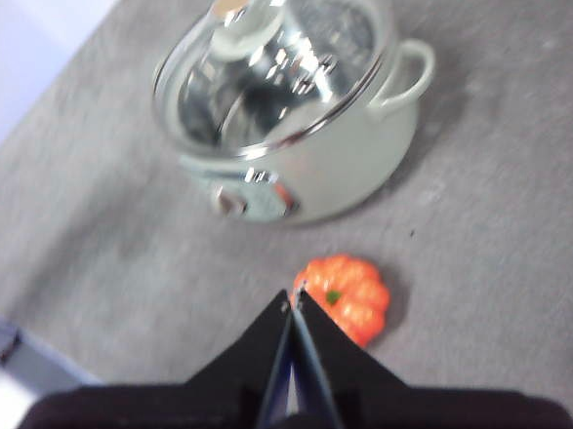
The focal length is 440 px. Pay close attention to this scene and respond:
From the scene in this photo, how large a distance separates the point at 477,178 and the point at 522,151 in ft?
0.157

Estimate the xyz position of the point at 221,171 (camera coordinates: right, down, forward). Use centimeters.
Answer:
(-5.5, -3.7, 37.1)

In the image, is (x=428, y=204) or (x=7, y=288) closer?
(x=428, y=204)

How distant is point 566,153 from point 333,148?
217mm

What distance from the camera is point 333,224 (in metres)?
0.451

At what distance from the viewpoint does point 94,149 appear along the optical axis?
0.679 meters

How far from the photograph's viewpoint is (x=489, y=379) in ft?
1.082

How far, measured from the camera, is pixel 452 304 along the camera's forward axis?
36.7cm

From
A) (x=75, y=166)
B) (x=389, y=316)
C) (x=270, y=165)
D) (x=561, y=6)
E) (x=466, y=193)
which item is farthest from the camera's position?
(x=75, y=166)

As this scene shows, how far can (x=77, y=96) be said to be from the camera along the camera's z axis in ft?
2.568

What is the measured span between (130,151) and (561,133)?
0.536m

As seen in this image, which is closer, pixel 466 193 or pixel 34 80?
pixel 466 193

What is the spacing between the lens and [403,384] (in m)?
0.080

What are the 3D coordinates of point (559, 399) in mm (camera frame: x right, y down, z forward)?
(193, 131, 307)

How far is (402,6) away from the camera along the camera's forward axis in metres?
0.580

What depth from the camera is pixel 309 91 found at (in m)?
0.495

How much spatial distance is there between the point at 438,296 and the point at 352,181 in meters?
0.124

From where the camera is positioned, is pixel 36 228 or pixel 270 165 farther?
pixel 36 228

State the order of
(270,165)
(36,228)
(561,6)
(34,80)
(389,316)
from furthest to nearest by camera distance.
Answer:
(34,80), (36,228), (561,6), (389,316), (270,165)

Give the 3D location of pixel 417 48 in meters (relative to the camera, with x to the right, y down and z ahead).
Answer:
(0.106, -0.136, 0.359)

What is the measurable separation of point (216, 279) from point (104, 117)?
39.5cm

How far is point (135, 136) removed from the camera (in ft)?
2.157

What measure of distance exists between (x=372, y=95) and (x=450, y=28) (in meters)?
0.253
